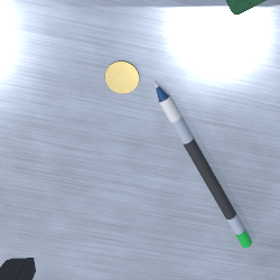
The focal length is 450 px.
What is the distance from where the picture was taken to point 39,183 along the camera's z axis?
31.9 cm

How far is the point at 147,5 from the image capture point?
0.259m

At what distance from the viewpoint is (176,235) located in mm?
328

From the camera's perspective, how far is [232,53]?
26.5cm

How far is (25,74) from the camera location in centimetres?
28.6

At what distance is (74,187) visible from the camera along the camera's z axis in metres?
0.318
